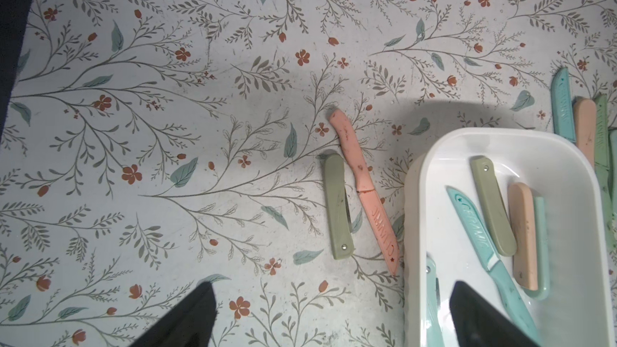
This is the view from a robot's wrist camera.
Q1. Locate the peach blade and estimate the distance from the camera (cm).
A1. column 364, row 184, 25.2 centimeters

